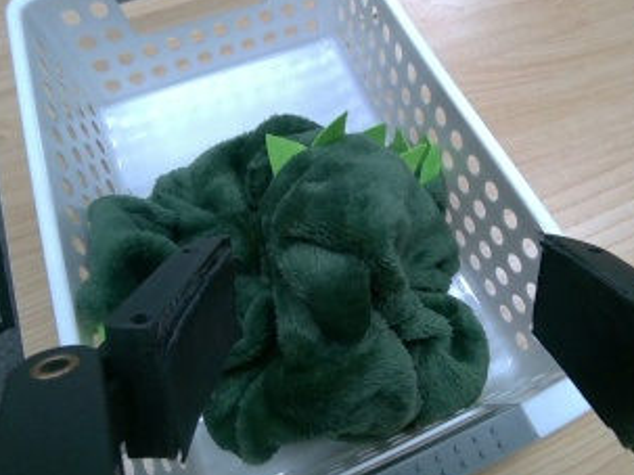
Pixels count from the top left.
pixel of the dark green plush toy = (335, 291)
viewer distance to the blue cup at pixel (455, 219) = not visible
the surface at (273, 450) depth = 14.7 cm
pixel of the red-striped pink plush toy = can't see any red-striped pink plush toy
